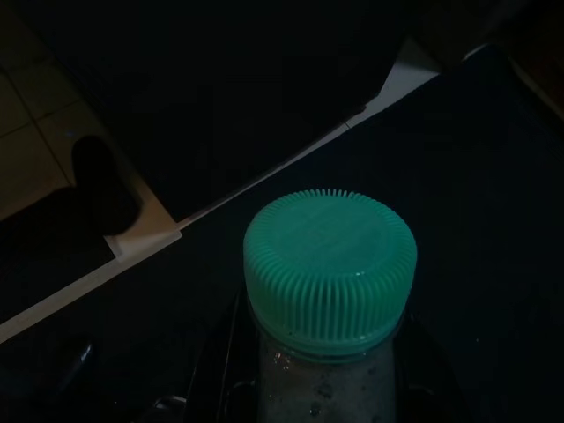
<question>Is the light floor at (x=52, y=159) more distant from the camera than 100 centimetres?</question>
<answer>No.</answer>
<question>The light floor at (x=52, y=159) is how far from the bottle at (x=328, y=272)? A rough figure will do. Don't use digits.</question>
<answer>Sixty-six centimetres.</answer>
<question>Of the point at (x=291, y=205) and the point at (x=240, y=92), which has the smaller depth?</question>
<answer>The point at (x=291, y=205).</answer>
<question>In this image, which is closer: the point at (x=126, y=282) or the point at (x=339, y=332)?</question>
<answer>The point at (x=339, y=332).</answer>
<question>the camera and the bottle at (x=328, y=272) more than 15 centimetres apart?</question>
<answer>No.</answer>
